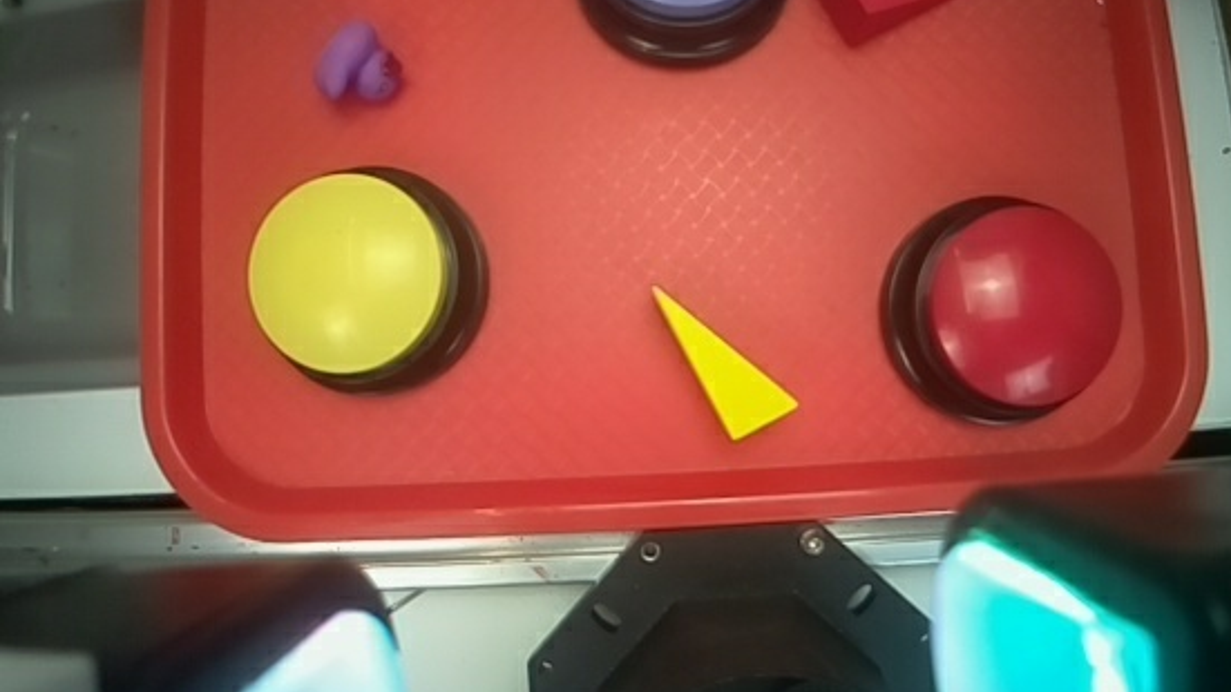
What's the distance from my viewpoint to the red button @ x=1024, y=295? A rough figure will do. 26 cm.
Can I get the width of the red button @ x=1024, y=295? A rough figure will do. Looks like 7 cm.
